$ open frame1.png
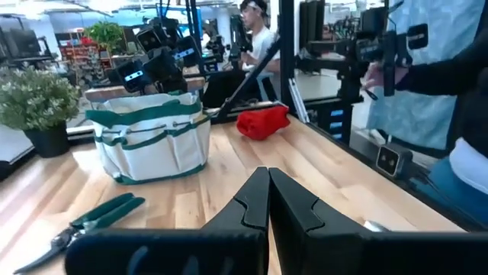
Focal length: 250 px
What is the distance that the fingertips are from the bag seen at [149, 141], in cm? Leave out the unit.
36.2

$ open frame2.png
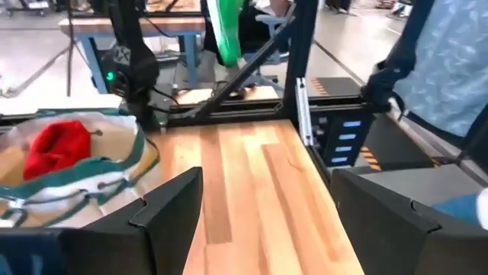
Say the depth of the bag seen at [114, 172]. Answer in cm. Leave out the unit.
31.4

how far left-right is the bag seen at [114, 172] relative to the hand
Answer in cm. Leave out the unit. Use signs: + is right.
-17.8

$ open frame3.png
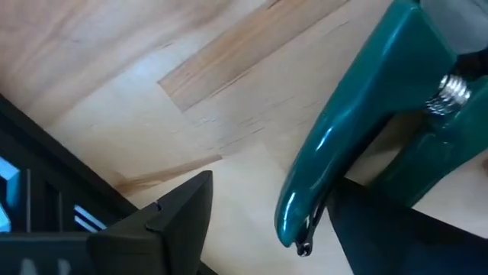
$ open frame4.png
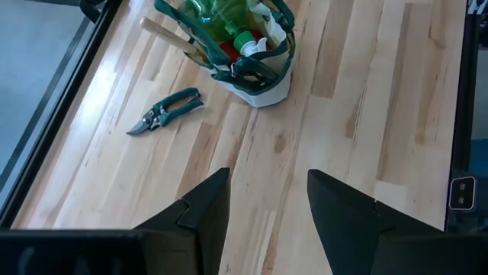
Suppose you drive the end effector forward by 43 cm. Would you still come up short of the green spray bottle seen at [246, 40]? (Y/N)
N

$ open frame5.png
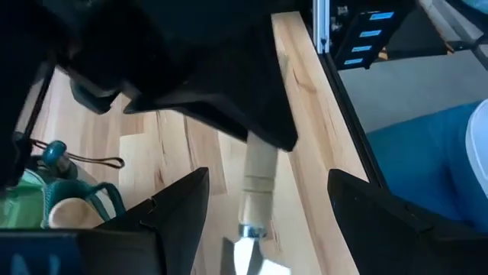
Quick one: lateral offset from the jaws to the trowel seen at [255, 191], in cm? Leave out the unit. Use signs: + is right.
-0.5

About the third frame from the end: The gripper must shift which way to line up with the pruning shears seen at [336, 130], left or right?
right

